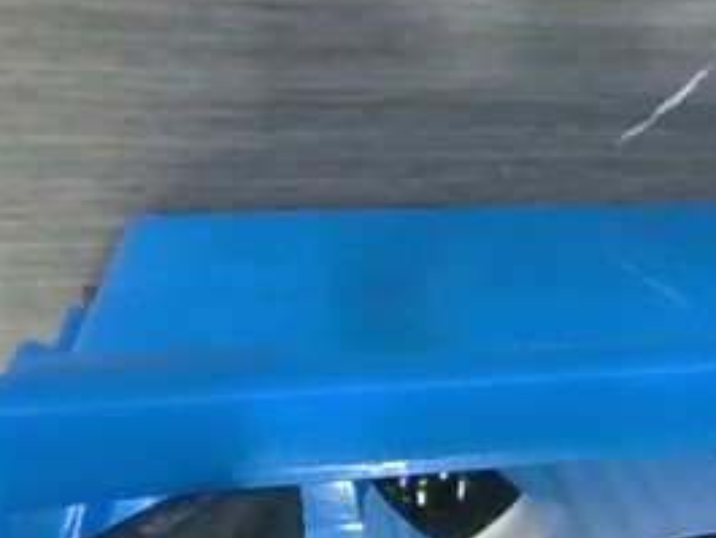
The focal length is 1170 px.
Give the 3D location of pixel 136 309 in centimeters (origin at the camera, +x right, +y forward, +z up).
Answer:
(-3.1, 18.5, -0.6)

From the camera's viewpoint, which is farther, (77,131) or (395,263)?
(77,131)

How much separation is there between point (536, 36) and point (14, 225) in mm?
103

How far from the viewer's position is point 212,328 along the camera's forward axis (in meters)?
0.18

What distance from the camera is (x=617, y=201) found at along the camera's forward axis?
24.2 cm

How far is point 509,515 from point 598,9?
0.11 metres

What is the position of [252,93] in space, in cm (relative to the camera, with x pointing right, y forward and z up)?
(-1.8, 23.2, 3.2)

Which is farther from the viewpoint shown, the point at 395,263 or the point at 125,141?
the point at 125,141

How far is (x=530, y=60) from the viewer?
0.761ft

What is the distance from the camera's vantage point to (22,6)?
0.738 ft

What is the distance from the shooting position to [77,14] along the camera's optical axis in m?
0.23

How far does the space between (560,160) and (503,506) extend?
0.09 metres

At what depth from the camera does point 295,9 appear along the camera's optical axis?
0.23 metres

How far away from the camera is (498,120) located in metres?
0.23

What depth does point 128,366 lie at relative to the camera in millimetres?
140

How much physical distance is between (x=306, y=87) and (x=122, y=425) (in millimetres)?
113

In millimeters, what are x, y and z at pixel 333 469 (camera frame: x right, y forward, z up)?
(-2, 138, -23)

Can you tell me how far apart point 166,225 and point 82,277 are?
0.071ft

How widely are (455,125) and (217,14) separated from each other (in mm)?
47

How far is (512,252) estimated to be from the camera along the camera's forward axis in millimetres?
212
